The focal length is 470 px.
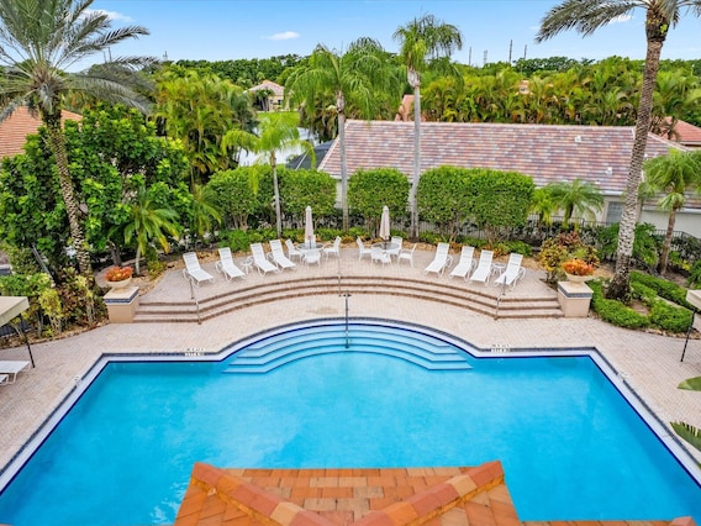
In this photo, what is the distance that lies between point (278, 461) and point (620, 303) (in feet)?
40.6

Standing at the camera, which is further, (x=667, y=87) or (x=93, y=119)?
(x=667, y=87)

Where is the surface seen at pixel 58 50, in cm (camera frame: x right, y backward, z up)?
(-856, -1381, 624)

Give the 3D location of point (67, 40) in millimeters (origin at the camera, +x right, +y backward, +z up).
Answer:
(-8352, -13879, 6566)

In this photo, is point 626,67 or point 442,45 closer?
point 442,45

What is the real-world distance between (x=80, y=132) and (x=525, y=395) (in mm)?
16843

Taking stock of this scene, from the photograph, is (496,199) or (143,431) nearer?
(143,431)

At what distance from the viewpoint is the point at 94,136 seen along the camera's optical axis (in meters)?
16.7

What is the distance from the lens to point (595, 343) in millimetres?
14286

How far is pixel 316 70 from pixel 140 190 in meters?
8.39

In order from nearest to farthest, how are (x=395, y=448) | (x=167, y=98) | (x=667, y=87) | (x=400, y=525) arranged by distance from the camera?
(x=400, y=525) → (x=395, y=448) → (x=167, y=98) → (x=667, y=87)

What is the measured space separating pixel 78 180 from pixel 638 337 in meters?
19.1

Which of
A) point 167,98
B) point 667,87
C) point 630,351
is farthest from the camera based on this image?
point 667,87

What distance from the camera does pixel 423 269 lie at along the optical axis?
1898 cm

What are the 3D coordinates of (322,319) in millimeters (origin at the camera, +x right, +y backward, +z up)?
(-931, -15790, -1876)

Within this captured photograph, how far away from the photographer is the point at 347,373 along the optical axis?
13.6 metres

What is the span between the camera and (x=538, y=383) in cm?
1315

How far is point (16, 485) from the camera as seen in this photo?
9.66 metres

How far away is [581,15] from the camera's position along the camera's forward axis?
14880mm

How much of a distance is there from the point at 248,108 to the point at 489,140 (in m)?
16.2

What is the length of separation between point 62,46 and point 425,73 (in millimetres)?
13211

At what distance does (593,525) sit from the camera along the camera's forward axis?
684 centimetres

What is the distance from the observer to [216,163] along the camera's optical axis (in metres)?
25.8
